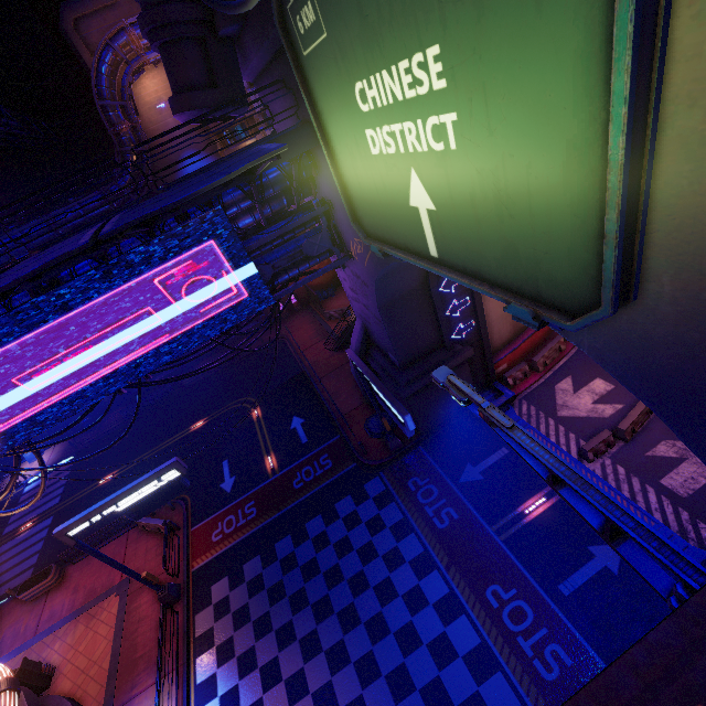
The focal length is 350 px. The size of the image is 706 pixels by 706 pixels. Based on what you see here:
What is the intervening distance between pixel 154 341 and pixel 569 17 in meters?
13.5

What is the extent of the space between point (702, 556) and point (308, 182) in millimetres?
19305

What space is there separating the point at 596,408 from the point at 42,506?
39812 mm

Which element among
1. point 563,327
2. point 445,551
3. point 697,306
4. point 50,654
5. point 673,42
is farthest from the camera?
point 50,654

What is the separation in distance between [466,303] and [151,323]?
13700 millimetres

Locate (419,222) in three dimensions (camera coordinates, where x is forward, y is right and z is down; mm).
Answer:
(7031, 1329, -2604)

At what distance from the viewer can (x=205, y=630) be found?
1631cm

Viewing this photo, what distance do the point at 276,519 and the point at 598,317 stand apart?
19427 millimetres

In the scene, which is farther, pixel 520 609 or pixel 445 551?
pixel 445 551

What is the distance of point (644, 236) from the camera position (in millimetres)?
4027

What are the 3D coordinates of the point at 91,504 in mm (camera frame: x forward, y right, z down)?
(26344, -19552, 11320)

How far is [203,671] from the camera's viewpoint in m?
15.1

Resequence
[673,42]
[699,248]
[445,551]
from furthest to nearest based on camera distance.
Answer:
1. [445,551]
2. [699,248]
3. [673,42]

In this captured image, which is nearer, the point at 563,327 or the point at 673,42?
the point at 673,42

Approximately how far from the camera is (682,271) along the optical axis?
12.7ft

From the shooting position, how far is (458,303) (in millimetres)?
17281

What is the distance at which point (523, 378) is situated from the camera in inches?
798

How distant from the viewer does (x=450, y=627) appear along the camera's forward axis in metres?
13.2

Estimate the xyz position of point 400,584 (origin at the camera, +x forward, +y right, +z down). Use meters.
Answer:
(14.84, 2.02, 9.71)

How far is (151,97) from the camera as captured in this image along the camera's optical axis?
111ft

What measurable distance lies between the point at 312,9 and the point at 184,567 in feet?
76.7

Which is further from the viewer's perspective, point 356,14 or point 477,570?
point 477,570

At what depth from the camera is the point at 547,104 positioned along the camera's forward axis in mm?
3541
